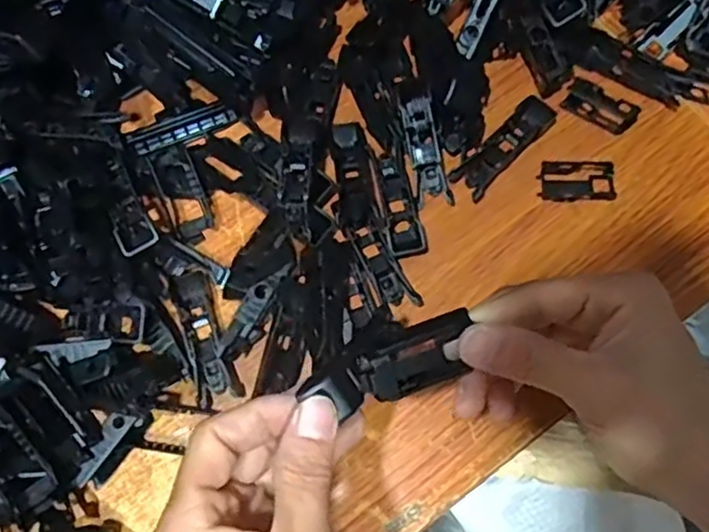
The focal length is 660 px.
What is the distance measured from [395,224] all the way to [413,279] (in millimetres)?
31

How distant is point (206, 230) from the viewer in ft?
1.178

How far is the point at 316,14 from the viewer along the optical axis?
0.376 meters

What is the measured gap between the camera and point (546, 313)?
25.3 cm

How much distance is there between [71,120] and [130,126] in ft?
0.122

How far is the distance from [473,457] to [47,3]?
0.289 metres

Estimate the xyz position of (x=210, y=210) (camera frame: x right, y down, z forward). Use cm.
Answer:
(-7.9, -3.0, 36.1)

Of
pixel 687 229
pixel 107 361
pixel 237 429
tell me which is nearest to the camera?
pixel 237 429

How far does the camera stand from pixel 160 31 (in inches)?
13.91

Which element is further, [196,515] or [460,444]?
[460,444]

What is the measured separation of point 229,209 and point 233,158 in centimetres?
2.9

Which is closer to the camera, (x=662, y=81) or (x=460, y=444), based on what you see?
(x=460, y=444)

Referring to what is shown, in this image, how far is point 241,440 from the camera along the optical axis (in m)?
0.232

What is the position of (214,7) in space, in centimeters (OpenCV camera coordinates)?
(-7.6, -14.1, 35.8)

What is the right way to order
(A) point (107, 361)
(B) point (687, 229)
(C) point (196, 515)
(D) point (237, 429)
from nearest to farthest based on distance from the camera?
(C) point (196, 515) < (D) point (237, 429) < (A) point (107, 361) < (B) point (687, 229)

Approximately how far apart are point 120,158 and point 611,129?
265 millimetres

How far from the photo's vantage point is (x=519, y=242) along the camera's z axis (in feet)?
1.139

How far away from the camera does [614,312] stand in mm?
245

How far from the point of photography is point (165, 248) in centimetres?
34.3

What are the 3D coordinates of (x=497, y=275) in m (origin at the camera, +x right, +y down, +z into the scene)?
(0.074, 0.005, 0.342)

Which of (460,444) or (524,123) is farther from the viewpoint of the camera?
(524,123)

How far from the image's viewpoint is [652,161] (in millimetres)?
359

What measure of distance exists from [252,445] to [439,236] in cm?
16.4
